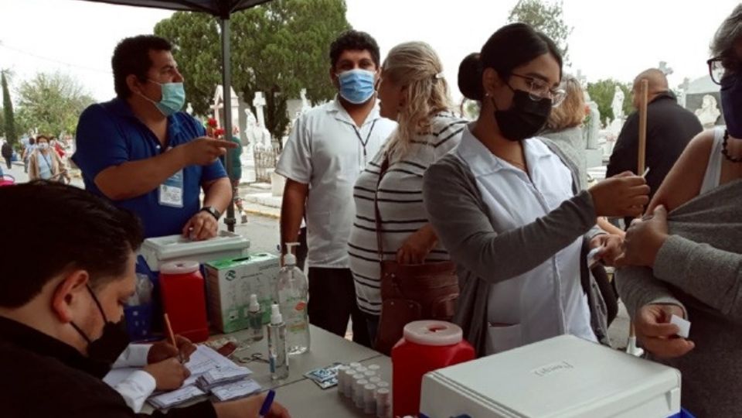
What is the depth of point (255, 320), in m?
1.874
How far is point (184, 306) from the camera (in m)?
1.847
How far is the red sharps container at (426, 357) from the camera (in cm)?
109.4
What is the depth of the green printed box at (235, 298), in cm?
192.3
